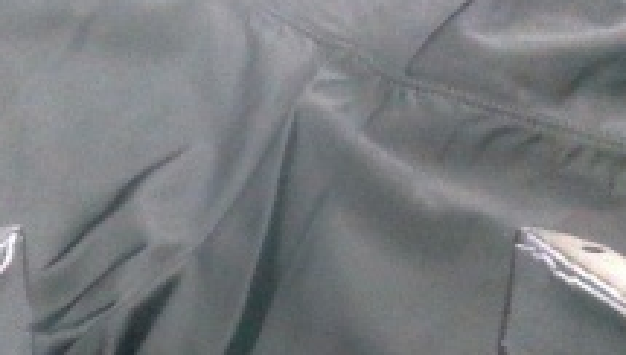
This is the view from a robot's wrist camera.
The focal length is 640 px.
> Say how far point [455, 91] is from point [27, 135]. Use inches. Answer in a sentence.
A string stretched from point [455, 91] to point [27, 135] would measure 5.3 inches.
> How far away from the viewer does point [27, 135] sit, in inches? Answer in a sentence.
Point [27, 135] is at a depth of 7.0 inches.
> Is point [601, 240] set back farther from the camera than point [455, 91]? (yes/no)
no
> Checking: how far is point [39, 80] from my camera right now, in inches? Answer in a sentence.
From the lens, point [39, 80] is about 7.5 inches away.
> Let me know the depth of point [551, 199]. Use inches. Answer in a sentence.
Point [551, 199] appears at a camera distance of 7.6 inches.
